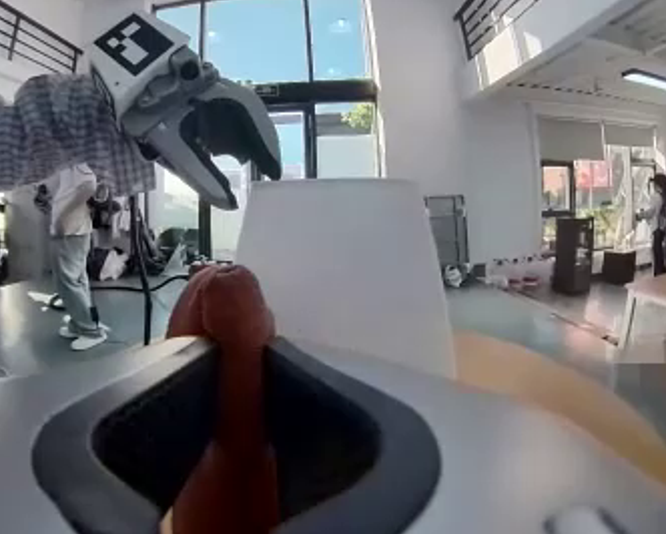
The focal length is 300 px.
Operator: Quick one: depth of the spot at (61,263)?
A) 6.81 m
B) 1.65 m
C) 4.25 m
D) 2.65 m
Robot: B
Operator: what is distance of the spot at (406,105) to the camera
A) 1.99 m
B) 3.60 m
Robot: B
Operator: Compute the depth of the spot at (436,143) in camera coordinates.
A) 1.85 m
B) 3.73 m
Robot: B
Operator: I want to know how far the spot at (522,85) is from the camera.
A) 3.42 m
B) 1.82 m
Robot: A
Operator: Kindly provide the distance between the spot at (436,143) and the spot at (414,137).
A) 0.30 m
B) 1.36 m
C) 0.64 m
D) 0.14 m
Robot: A
